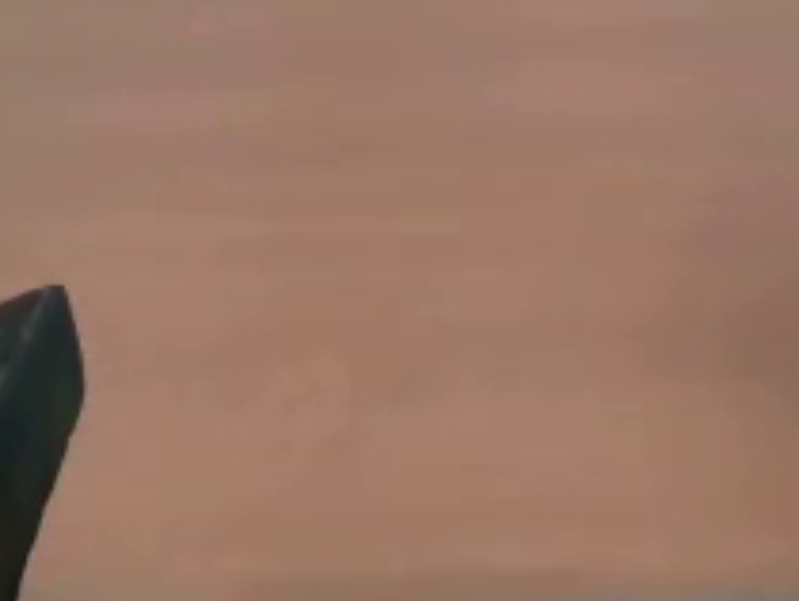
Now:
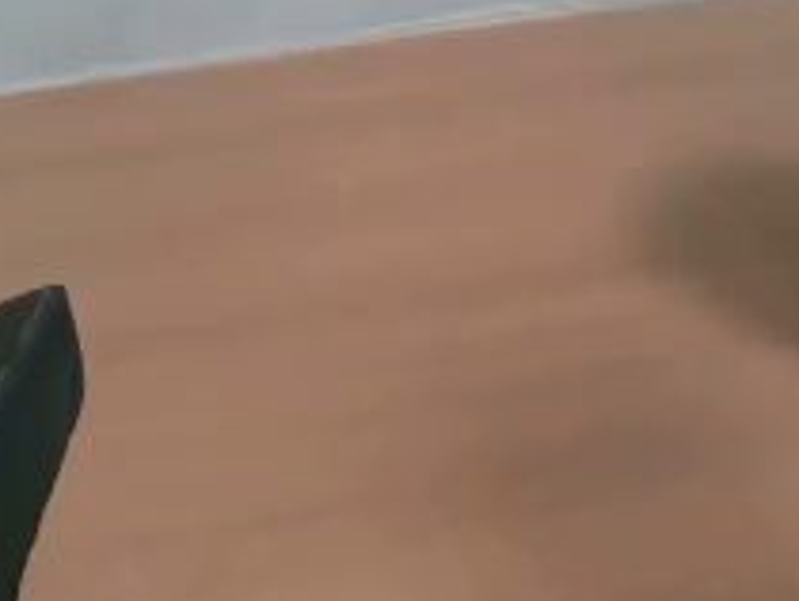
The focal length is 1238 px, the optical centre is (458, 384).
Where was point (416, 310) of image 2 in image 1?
[672, 152]
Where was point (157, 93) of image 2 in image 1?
out of view
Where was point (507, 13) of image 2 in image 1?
out of view
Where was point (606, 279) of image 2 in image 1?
out of view
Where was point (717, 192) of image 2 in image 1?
out of view
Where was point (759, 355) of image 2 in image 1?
out of view
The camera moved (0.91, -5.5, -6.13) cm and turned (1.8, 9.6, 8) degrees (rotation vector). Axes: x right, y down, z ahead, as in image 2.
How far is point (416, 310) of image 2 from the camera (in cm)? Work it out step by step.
Match in image 1: (672, 152)
Lens distortion: small
With the camera's turn undone = (672, 152) rotated by (-1.8, -9.6, -8) degrees = (432, 182)
Disparity in y = 182 - 310 = -128 px
Pixels from centre = 182 - 384 = -202 px
Depth = (focal length × move down - pixels from centre × move ahead) / disparity = (1238 × (-5.5) - (-202) × (-6.13)) / (-128) = (-6809 - 1238.26) / (-128) = -8047.26 / (-128) = 62.9 cm
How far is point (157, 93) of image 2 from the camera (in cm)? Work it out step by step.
Match in image 1: out of view, so can't triangulate
Estimated depth ≈ 83.5 cm
